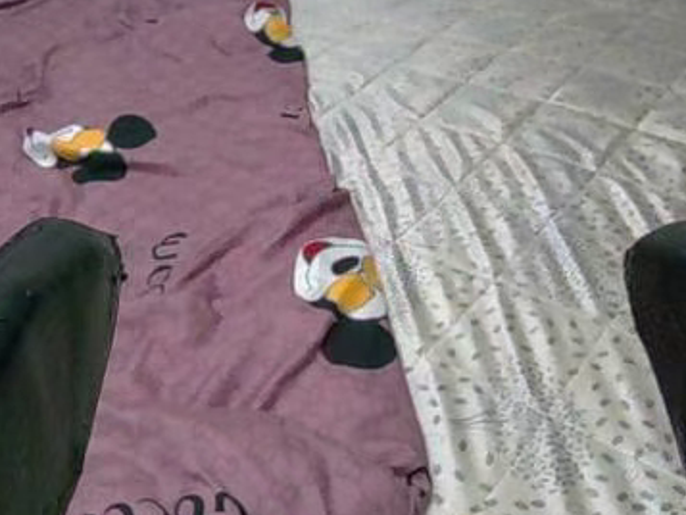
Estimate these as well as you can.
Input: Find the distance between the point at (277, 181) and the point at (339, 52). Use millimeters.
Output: 313 mm
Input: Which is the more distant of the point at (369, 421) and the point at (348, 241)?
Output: The point at (348, 241)
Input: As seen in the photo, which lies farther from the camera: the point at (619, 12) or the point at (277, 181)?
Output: The point at (619, 12)
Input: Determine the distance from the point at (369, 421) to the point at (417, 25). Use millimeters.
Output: 648 mm
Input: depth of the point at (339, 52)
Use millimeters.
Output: 971 mm
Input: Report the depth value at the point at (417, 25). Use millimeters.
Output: 1025 mm
